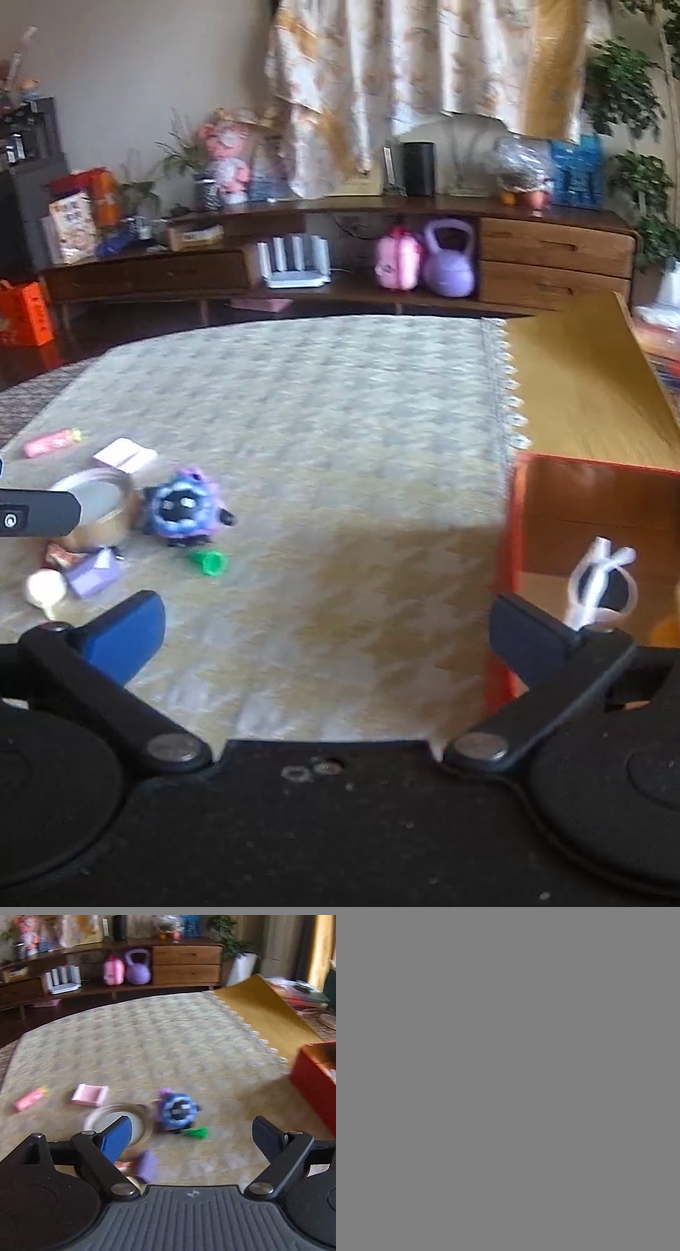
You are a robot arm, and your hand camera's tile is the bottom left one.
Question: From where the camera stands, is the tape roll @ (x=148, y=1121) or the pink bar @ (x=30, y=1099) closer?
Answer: tape roll

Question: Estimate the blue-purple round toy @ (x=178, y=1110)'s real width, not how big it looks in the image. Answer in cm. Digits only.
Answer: 5.0

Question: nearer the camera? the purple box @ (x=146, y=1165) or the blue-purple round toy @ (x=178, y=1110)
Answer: purple box

